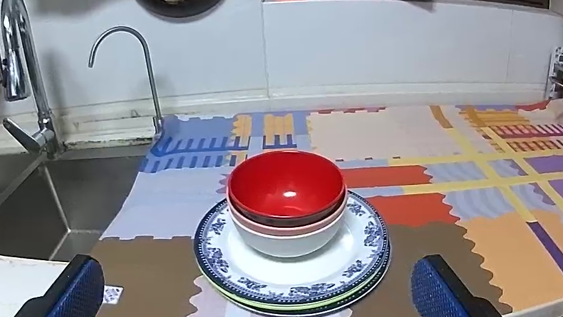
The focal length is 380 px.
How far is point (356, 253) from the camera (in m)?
0.384
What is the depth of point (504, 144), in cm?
61.3
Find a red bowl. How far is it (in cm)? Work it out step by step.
Position in the image: (286, 186)
Endpoints: (227, 191), (344, 184)
Span in the image = sqrt((344 - 227)^2 + (191 - 184)^2) = 117 px
Physical span ≈ 12.4 cm
Depth = focal length * physical span / span in the image = 380 * 12.4 / 117 = 40.3 cm
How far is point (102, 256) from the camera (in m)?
0.438
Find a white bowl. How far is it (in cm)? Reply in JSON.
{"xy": [304, 244], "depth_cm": 36.0}
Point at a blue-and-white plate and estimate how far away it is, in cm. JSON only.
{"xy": [351, 258], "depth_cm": 37.9}
